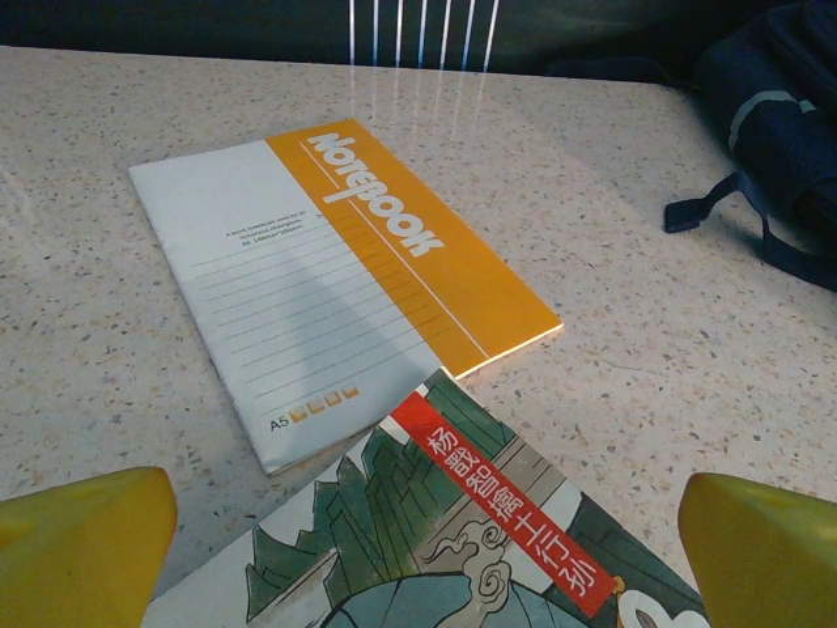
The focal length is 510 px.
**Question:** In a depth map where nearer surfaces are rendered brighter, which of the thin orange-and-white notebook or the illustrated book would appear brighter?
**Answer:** The illustrated book

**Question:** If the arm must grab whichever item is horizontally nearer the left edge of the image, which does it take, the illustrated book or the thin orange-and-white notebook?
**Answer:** The thin orange-and-white notebook

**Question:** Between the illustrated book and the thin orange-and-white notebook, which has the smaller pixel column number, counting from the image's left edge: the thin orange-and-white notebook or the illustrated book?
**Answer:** The thin orange-and-white notebook

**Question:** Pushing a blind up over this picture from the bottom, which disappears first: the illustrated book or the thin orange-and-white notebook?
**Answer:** The illustrated book

